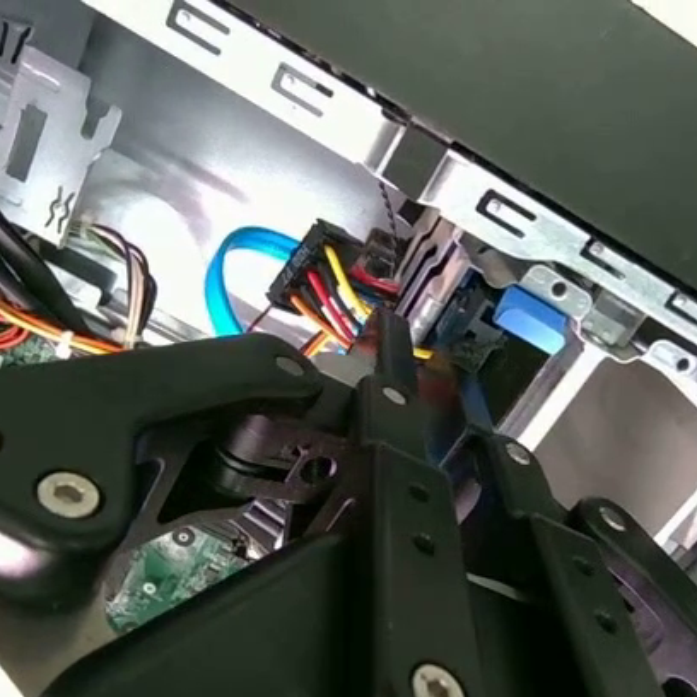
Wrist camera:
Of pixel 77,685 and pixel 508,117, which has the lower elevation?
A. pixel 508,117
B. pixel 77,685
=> A. pixel 508,117
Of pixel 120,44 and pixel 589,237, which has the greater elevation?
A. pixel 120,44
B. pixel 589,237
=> B. pixel 589,237
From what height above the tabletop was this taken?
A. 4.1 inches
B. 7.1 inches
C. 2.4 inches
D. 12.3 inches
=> D. 12.3 inches
